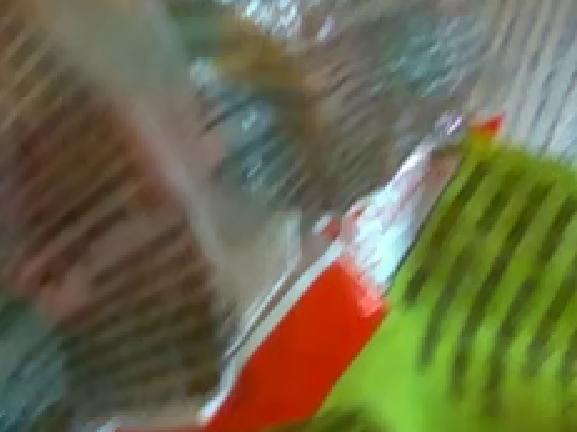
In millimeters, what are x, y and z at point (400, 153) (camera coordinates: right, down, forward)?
(20, -11, 140)

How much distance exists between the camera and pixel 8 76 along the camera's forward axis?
11.9 cm

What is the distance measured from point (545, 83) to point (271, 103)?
0.057m

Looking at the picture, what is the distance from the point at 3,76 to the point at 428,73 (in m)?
0.071

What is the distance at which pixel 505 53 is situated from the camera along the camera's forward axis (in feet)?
0.490

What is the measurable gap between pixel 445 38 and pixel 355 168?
0.030 metres

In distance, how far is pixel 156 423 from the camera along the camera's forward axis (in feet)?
0.420

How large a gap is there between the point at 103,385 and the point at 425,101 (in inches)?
2.82

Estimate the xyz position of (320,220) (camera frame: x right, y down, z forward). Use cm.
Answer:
(0.5, 0.1, 13.4)

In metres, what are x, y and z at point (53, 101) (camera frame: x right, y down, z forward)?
(-0.035, -0.017, 0.120)

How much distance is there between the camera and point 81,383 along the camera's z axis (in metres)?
0.126

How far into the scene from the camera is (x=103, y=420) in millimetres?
127

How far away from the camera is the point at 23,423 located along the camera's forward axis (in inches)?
4.91

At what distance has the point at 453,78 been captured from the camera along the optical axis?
0.145 meters

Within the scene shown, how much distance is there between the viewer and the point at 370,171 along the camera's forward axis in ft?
0.452

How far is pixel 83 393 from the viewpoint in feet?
0.414
